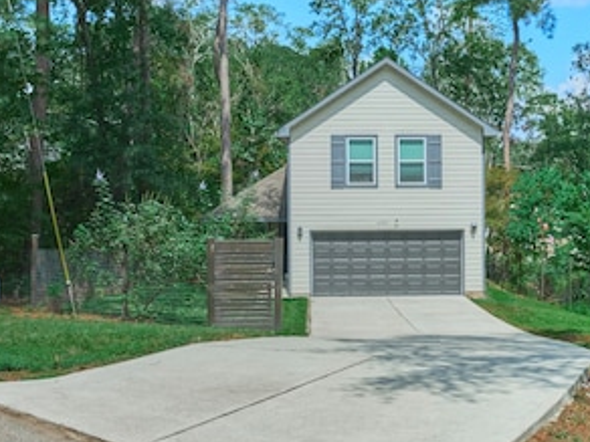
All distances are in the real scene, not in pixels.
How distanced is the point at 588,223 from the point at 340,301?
703 cm

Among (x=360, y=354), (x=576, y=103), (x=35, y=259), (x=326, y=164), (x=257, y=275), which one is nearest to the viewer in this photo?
(x=360, y=354)

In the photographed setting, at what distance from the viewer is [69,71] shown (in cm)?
3541

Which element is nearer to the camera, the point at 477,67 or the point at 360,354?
the point at 360,354

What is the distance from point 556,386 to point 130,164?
22.9 meters

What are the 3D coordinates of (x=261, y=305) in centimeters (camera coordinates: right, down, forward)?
(-57, 147, 1657)

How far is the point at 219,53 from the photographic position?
3454 cm

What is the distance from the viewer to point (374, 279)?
26.3 metres

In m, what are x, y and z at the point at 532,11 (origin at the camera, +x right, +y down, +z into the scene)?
(10.23, -9.06, 39.91)

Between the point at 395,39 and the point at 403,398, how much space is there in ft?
121

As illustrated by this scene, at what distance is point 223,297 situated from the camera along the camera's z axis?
649 inches

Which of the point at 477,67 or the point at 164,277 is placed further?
the point at 477,67

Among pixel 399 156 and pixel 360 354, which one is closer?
pixel 360 354

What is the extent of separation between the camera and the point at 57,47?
97.9ft

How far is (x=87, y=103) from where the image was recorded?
3044 cm

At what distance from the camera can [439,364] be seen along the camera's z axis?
10719 millimetres

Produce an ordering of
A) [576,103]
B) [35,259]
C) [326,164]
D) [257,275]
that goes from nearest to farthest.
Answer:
[257,275] → [35,259] → [326,164] → [576,103]

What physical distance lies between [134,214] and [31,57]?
9957mm

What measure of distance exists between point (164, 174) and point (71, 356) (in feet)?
66.0

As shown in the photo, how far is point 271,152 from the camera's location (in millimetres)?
45336

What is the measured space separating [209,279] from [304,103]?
37.7 m

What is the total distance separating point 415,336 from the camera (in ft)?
50.6

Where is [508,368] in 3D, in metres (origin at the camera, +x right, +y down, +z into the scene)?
(2.37, 1.64, 10.38)
